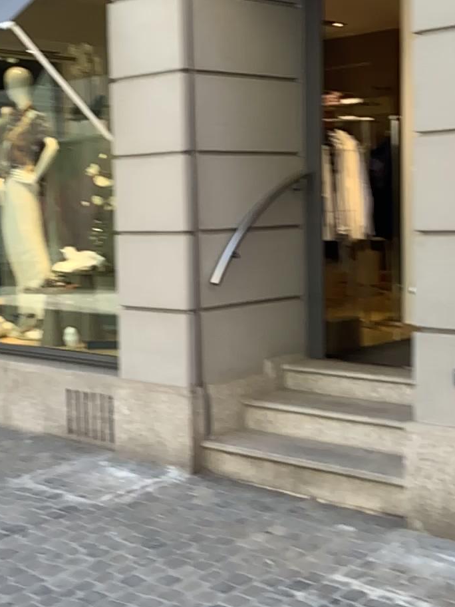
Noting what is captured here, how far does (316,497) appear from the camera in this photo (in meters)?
4.99

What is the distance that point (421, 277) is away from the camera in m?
4.52

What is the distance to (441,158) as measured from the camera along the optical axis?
4386 mm

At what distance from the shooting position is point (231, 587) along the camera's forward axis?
13.1 ft

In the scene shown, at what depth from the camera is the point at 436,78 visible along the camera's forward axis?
4.36m
